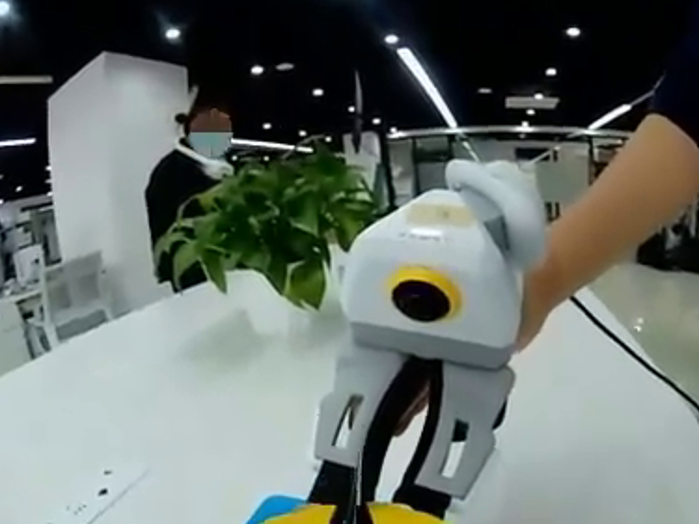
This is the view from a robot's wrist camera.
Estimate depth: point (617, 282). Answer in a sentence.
The camera depth at point (617, 282) is 13 ft.
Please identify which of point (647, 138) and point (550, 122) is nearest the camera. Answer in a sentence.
Looking at point (647, 138) and point (550, 122), the camera sits closer to point (647, 138).
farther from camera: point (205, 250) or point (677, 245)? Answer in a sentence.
Of point (205, 250) and point (677, 245), the one sitting further away is point (677, 245).
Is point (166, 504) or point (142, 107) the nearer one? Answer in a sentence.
Of point (166, 504) and point (142, 107), the shallower in depth is point (166, 504).
